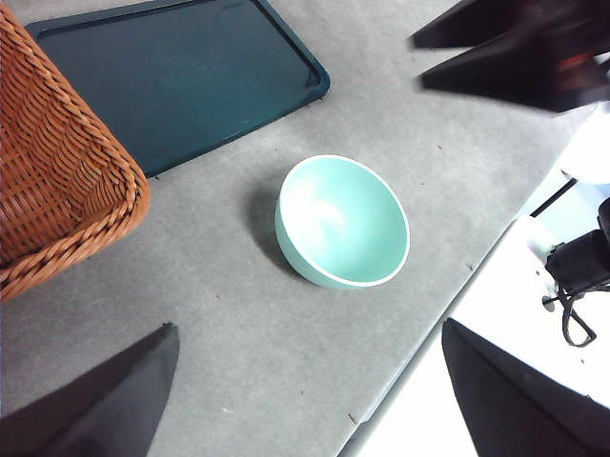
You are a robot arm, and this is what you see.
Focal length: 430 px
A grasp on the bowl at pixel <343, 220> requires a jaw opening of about 120 millimetres.
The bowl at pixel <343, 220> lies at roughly 425 millimetres from the camera.
